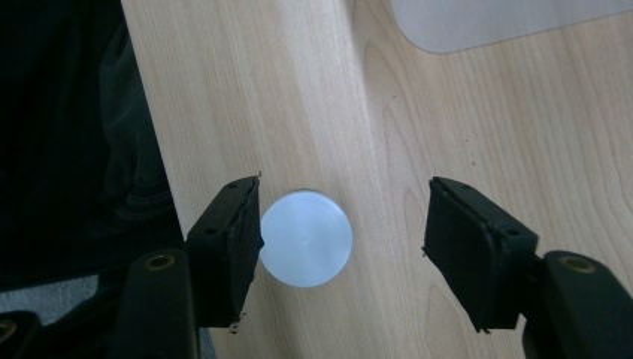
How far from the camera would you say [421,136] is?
0.628ft

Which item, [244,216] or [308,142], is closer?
[244,216]

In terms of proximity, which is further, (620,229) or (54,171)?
(54,171)

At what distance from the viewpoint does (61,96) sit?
0.241 metres

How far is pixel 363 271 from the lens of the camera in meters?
0.191

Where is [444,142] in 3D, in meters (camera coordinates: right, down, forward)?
(0.076, -0.021, 0.192)

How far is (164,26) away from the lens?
0.186 m

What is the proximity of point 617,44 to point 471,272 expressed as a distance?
21.5 cm

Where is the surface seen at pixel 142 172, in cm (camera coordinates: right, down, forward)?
(-14.9, -0.5, 27.8)

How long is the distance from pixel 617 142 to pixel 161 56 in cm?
27.6

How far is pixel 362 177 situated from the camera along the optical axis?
190mm

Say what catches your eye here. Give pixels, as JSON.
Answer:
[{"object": "small white round-capped container", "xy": [306, 238]}]

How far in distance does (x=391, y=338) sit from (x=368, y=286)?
0.113 ft

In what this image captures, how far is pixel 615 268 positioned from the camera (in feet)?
0.643

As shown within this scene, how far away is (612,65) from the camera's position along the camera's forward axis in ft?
0.640

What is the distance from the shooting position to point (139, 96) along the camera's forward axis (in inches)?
10.27

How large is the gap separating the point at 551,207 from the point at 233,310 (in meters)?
0.202

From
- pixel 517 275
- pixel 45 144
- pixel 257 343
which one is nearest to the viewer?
pixel 517 275
